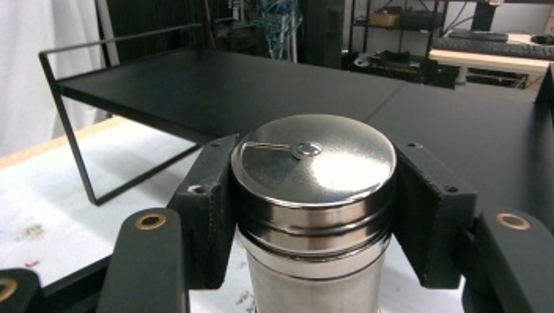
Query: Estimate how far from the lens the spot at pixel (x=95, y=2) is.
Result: 5.6 ft
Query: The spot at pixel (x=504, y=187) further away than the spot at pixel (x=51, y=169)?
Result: no
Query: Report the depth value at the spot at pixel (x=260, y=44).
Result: 7.0 ft
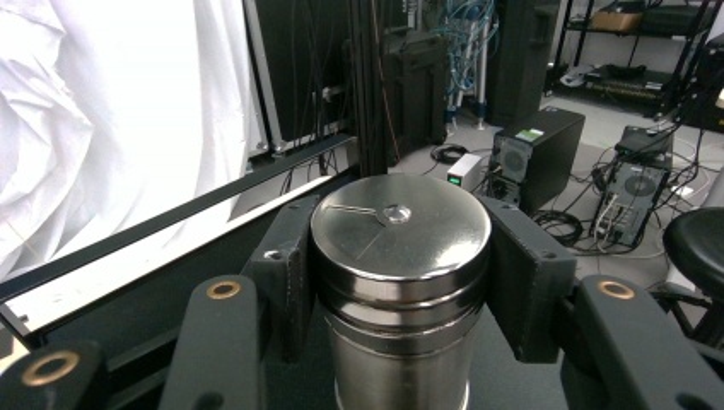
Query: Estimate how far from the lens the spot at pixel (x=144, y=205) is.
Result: 5.1 ft
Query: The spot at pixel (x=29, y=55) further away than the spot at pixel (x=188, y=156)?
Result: no
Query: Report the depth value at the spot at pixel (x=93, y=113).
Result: 4.4 ft
